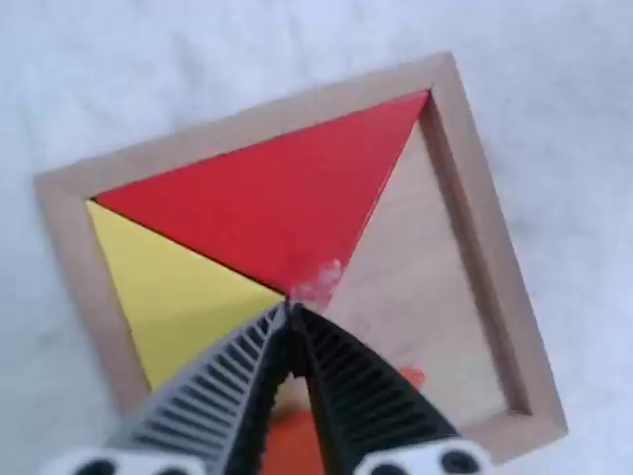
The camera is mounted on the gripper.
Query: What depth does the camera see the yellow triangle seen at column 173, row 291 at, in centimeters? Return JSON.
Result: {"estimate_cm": 11.3}
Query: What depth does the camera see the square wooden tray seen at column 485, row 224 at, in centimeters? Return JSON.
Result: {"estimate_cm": 12.2}
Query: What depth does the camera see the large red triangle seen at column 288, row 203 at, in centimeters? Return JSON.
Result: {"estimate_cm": 11.5}
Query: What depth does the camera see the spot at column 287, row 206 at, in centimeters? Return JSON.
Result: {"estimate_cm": 11.5}
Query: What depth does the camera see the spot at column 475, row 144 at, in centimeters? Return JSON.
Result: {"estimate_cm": 12.1}
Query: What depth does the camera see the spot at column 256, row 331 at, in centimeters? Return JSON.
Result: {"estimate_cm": 10.7}
